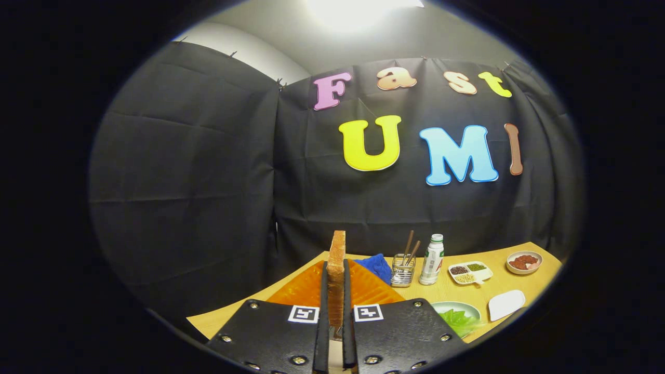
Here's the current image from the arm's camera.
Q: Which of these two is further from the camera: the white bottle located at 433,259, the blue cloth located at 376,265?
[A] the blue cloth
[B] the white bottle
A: [A] the blue cloth
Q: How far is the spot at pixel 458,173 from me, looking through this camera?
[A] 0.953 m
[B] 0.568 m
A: [B] 0.568 m
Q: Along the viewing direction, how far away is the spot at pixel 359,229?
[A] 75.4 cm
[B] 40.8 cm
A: [A] 75.4 cm
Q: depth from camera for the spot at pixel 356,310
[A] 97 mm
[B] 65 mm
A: [B] 65 mm
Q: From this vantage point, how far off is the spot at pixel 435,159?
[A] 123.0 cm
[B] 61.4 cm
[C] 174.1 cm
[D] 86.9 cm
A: [B] 61.4 cm
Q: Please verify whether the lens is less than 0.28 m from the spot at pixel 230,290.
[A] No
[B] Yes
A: [A] No
